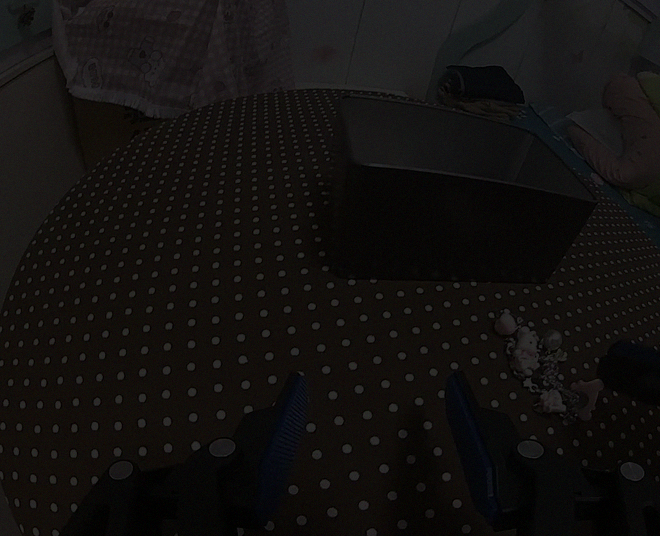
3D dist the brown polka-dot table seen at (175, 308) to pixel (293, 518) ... 112mm
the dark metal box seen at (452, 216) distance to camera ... 163mm
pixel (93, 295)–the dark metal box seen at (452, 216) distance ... 194mm
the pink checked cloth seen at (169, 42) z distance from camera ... 622mm
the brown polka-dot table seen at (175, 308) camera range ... 168mm
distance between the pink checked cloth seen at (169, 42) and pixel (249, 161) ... 624mm
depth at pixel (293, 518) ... 107mm
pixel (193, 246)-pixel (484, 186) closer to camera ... Pixel (484, 186)
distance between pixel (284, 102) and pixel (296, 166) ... 150mm
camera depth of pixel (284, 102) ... 373mm
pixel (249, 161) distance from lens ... 273mm
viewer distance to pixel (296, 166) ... 272mm
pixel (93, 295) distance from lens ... 168mm
